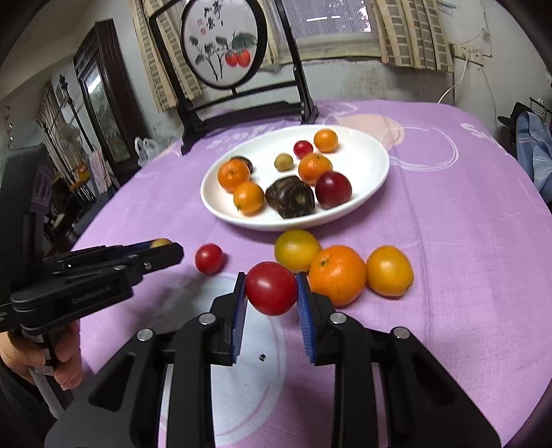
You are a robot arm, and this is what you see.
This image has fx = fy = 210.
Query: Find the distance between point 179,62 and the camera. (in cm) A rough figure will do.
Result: Approx. 84 centimeters
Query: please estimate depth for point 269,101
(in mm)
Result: Approx. 1004 millimeters
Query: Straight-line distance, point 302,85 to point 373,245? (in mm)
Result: Approx. 372 millimeters
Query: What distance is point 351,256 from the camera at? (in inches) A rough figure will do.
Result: Approx. 6 inches
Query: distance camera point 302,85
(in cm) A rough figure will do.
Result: Approx. 38 centimeters
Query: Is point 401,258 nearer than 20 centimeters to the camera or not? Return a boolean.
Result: True
